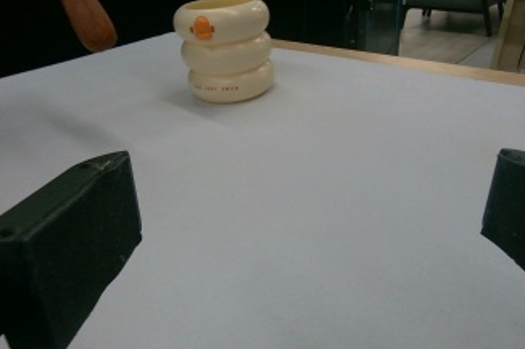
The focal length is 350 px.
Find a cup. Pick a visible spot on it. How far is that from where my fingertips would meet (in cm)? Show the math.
Where the fingertips would meet: at (313, 189), depth ≈ 11.2 cm
Cup: at (227, 49), depth ≈ 36.0 cm
Forward = object depth - fingertip depth = 36.0 - 11.2 = 24.8 cm
Right of the fingertips ≈ -6.9 cm
Down from the fingertips ≈ -13.0 cm
Total distance = √(forward² + right² + down²) = √(24.8² + (-6.9)² + (-13.0)²) = 28.8 cm
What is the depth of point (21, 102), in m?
0.451
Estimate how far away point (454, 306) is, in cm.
16.8
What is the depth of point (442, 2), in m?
2.868
